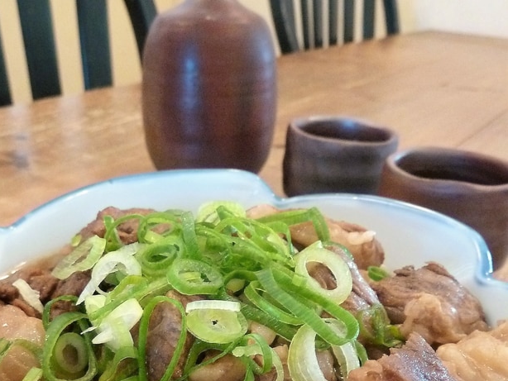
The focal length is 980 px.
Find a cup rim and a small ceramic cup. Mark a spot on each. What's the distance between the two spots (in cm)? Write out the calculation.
Cup rim: pixel (343, 121), depth: about 40.9 cm
Small ceramic cup: pixel (335, 155), depth: about 38.1 cm
Gap in the image plane: about 2.0 cm
Depth gap = 40.9 - 38.1 = 2.8 cm
Total distance = sqrt(gap in the image plane^2 + depth gap^2) = sqrt(2.0^2 + 2.8^2) = 3.4 cm
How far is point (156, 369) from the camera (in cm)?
25.8
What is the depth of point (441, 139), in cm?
52.1
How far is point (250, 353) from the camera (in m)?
0.255
